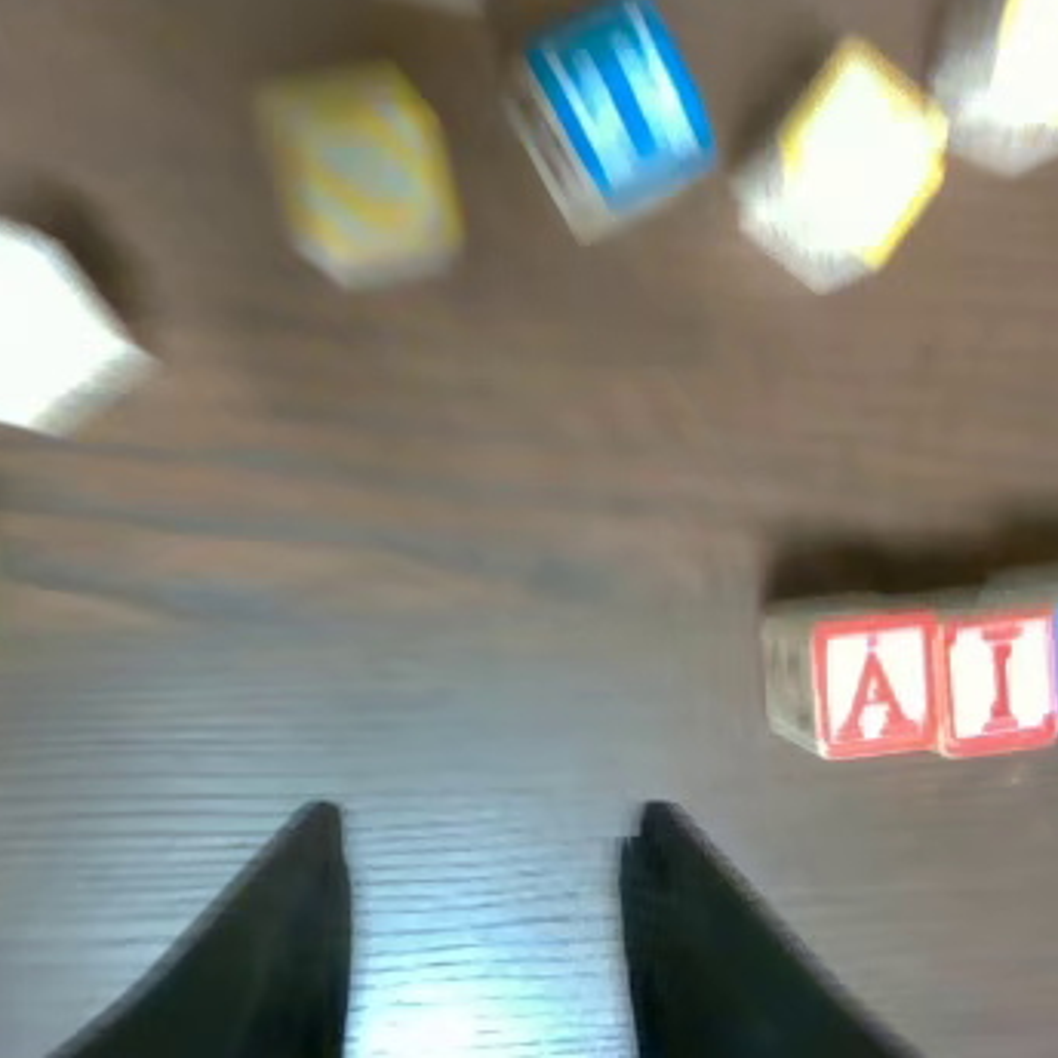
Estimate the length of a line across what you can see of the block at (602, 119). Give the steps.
Physical size ≈ 3.8 cm
Edges: (533, 157), (690, 71)
Apparent size = √((690 - 533)² + (157 - 71)²) = 179 px
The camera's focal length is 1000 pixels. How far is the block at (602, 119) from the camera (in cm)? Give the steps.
Depth = focal length × physical size / apparent size = 1000 × 3.8 / 179 = 21.2 cm
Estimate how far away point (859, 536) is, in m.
0.253
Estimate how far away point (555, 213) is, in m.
0.240
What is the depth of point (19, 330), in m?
0.197
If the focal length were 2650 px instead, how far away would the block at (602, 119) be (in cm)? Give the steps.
Depth = focal length × physical size / apparent size = 2650 × 3.8 / 179 = 56.3 cm
